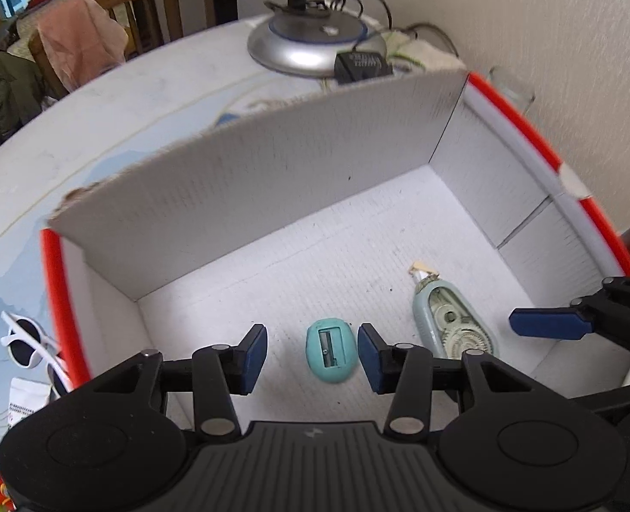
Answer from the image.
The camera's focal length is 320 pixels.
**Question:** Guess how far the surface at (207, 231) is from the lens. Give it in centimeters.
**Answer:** 19.6 centimeters.

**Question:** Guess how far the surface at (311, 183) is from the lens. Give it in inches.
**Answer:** 8.5 inches.

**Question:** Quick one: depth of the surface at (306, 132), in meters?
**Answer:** 0.173 meters.

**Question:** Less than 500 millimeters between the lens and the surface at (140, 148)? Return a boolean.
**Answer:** True

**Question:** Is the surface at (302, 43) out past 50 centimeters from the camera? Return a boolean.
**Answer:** False

